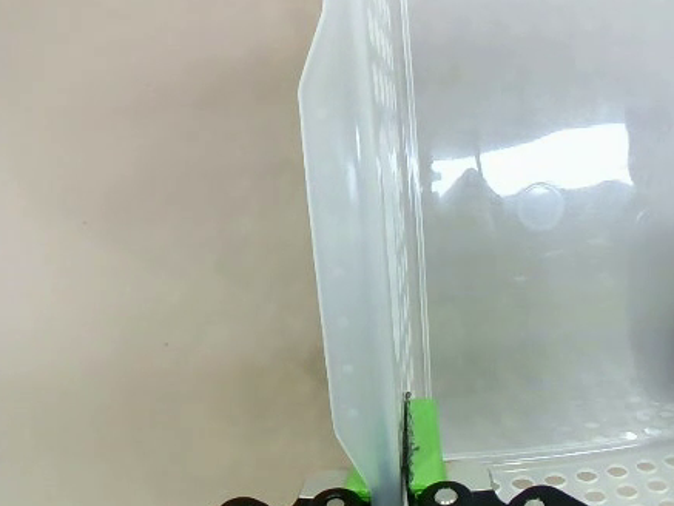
The spot at pixel x=162, y=269 is at a depth of 19 centimetres.
Measured point to point, the spot at pixel x=162, y=269 and the spot at pixel x=531, y=235 are 12 centimetres apart.
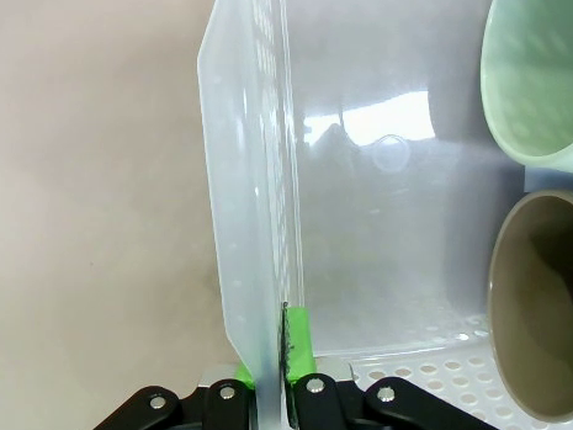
The spot at pixel x=487, y=184 is at a depth of 18 centimetres.
Measured point to point, the spot at pixel x=227, y=412 and the spot at pixel x=487, y=184 are 14 centimetres apart.
